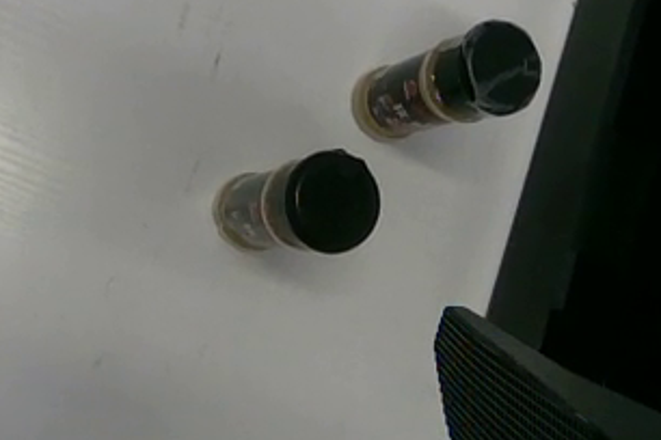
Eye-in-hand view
What's the black lid at column 331, row 188's width? Answer: About 3.8 cm.
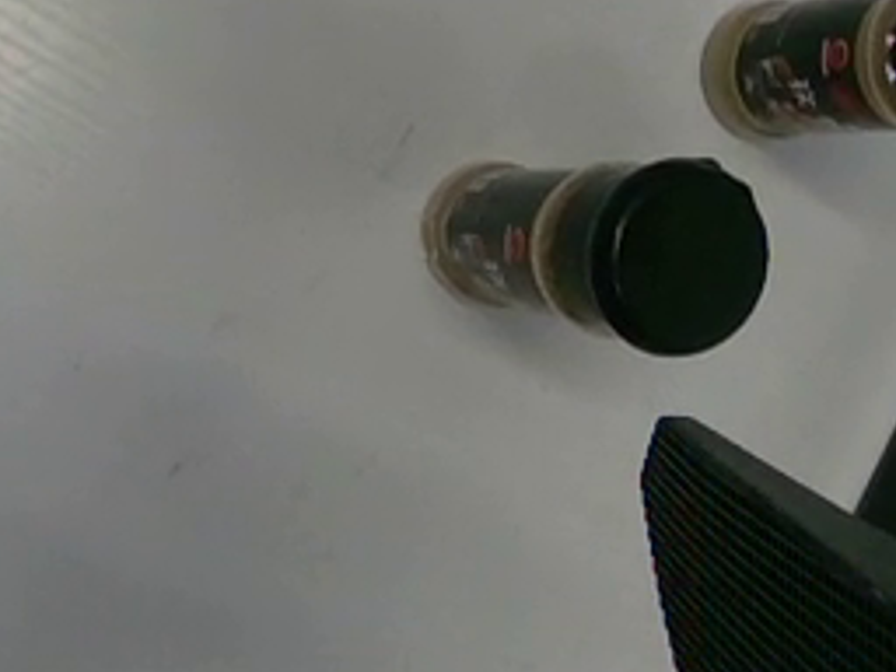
What's the dark bottle at column 645, row 253's width? Answer: About 3.5 cm.
